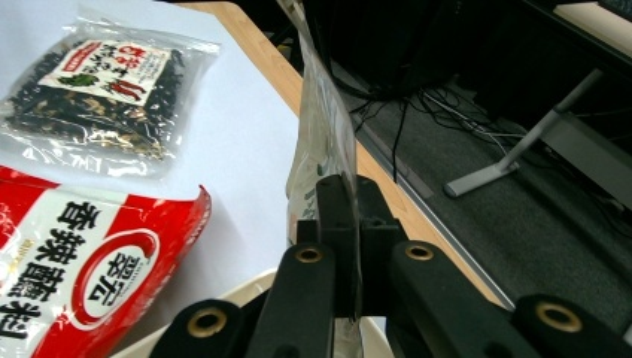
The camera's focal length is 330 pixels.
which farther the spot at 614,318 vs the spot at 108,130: The spot at 614,318
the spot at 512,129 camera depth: 1.8 metres
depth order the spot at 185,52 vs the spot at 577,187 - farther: The spot at 577,187
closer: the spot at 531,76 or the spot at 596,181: The spot at 596,181
